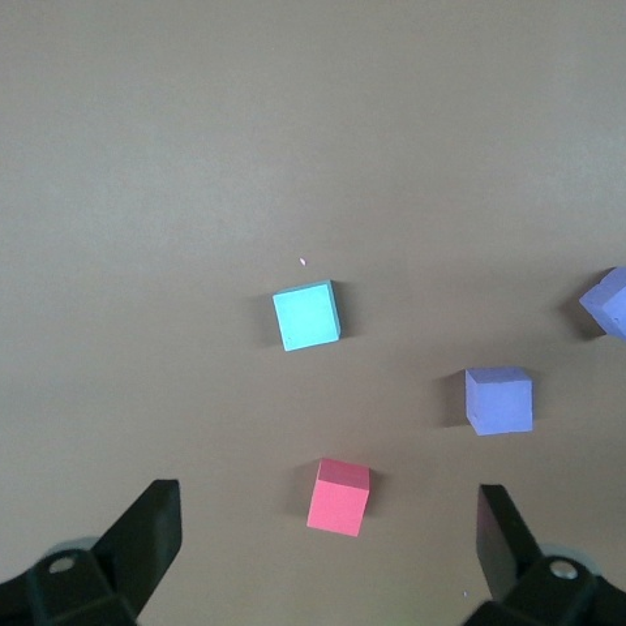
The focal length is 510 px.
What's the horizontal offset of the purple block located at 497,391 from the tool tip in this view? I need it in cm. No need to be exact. 16 cm to the right
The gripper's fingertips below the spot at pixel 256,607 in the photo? no
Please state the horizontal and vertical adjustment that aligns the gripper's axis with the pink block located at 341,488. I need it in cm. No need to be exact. 1 cm to the left, 17 cm down
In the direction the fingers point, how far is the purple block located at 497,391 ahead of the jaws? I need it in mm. 386 mm
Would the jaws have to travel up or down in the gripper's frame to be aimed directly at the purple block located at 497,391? down
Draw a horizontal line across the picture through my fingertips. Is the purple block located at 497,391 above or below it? above
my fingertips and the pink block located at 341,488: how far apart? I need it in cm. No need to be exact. 43 cm
